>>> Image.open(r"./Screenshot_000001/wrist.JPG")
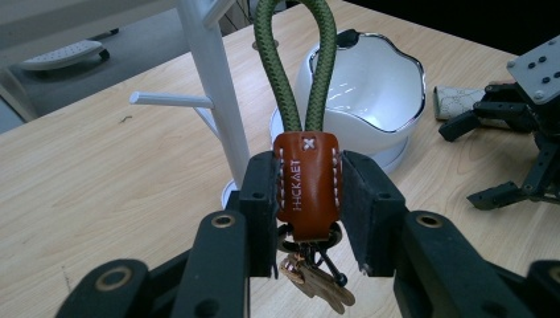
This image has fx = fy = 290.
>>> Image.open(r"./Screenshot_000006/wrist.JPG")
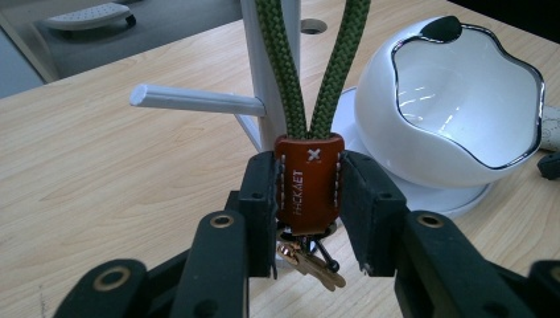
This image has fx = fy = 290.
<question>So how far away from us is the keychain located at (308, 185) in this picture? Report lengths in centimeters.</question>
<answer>9.2 cm</answer>
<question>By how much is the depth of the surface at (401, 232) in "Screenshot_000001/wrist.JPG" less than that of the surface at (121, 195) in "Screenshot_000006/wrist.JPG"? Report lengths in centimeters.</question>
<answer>18.2 cm</answer>
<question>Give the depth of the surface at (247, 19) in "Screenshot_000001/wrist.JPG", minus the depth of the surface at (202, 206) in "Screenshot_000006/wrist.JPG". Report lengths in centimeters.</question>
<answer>149.5 cm</answer>
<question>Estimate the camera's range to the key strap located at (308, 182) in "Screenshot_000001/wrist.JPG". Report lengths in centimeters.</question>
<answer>9.2 cm</answer>
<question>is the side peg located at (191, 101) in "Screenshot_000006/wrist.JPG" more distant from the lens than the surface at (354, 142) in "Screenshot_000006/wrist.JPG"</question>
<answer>no</answer>
